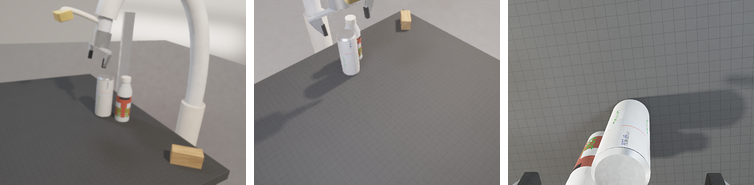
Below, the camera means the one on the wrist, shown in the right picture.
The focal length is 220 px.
The camera is separated from the can at (x=624, y=147) by 19.1 centimeters.
The direct distance between the bottle at (x=586, y=162) and the can at (x=624, y=147) works out to 9.0 centimeters.
The bottle at (x=586, y=162) has a depth from the camera of 26.0 centimeters.
A straight line from the spot at pixel (x=605, y=81) to the spot at pixel (x=604, y=25) would be 7.4 centimeters long.
The spot at pixel (x=605, y=74) is at a depth of 30.7 centimeters.
The distance from the camera to the spot at pixel (x=514, y=89) comes out to 32.3 centimeters.
The depth of the spot at pixel (x=707, y=57) is 29.0 centimeters.
Measured from the camera, the spot at pixel (x=551, y=68) is 30.9 centimeters away.
